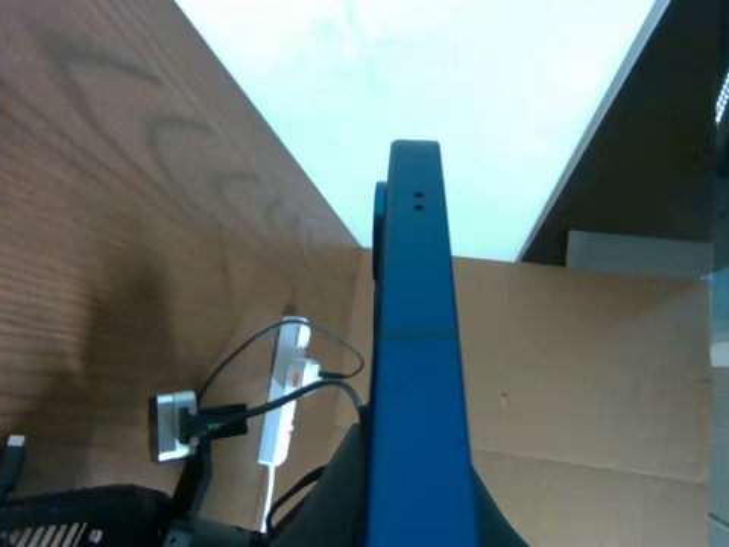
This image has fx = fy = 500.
Seen from the camera, the spot at pixel <588, 366> lies at a depth of 100.4 cm.
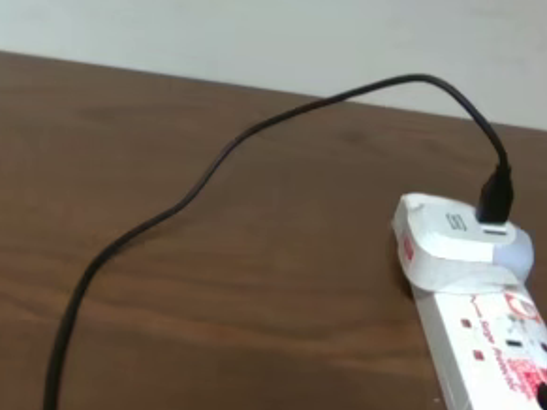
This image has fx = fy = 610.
Seen from the camera, the spot at pixel <72, 343> lies at a depth of 30.5 cm.
